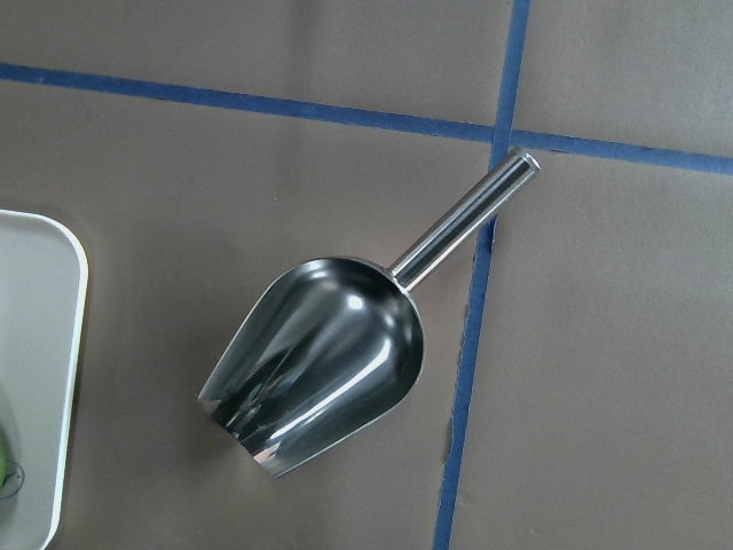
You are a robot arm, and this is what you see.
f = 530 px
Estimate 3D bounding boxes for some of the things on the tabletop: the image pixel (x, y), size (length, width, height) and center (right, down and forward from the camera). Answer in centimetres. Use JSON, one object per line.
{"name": "metal scoop", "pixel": [332, 345], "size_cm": [22.7, 9.5, 5.5], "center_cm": [0.2, 2.0, 30.5]}

